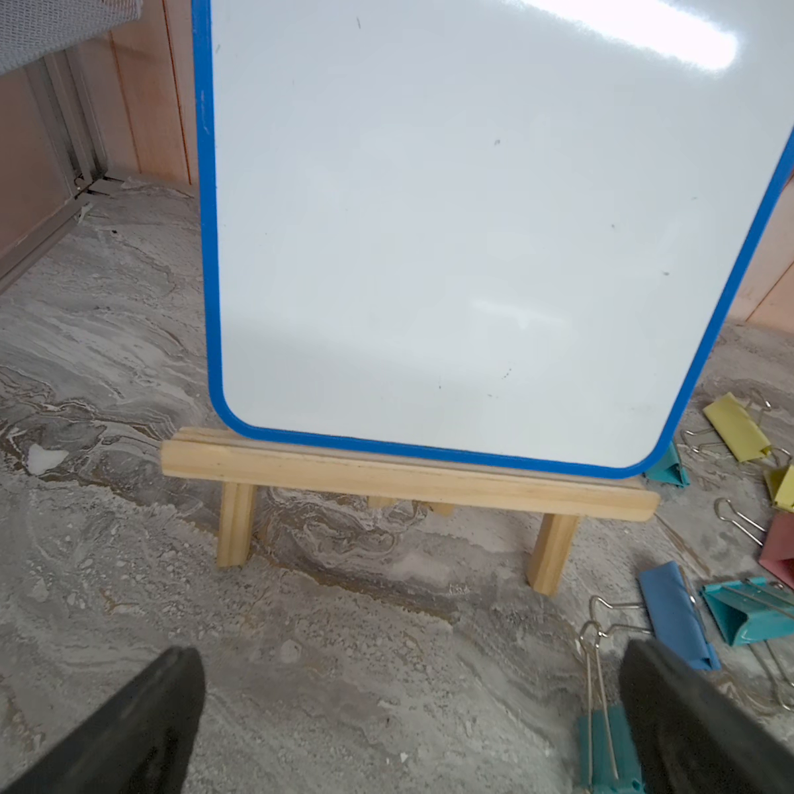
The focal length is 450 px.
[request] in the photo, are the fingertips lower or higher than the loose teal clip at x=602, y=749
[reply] higher
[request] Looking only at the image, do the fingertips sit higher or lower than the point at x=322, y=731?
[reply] higher
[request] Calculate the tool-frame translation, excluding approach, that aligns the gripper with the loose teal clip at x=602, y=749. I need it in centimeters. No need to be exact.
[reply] right by 9 / down by 13
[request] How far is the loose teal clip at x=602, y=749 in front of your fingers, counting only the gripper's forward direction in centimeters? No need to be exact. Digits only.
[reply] 5
